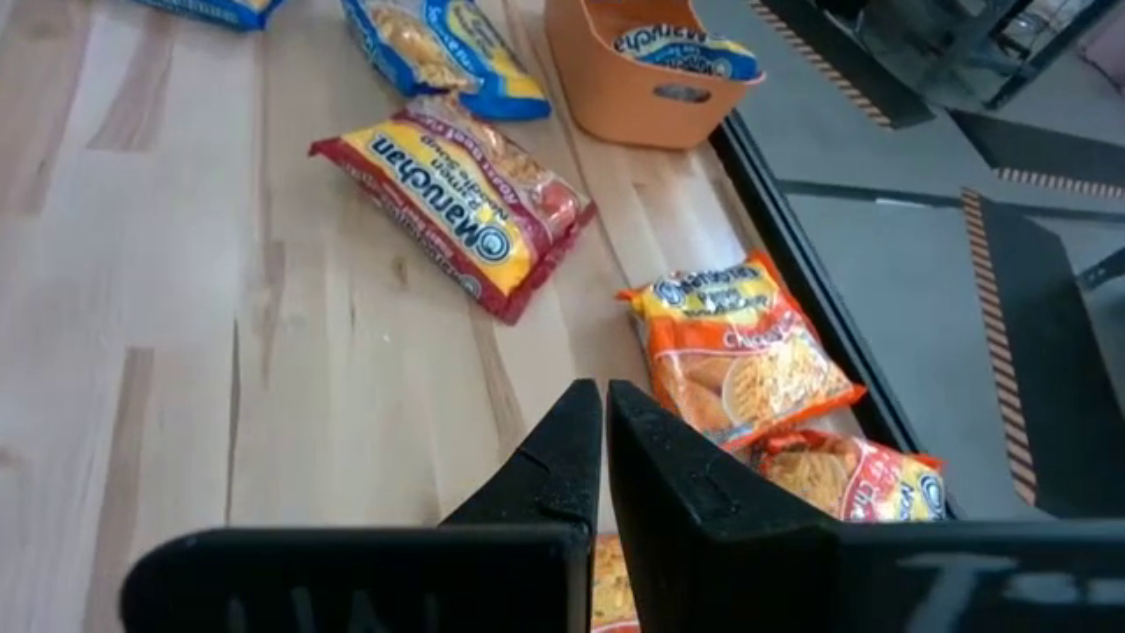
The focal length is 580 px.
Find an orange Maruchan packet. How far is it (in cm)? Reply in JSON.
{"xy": [747, 377], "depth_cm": 31.5}
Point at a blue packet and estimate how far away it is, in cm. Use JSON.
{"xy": [674, 46], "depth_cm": 40.1}
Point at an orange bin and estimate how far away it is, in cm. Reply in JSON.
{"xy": [642, 104], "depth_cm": 41.5}
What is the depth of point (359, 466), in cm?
26.2
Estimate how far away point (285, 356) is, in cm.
28.1
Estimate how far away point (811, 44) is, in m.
2.782
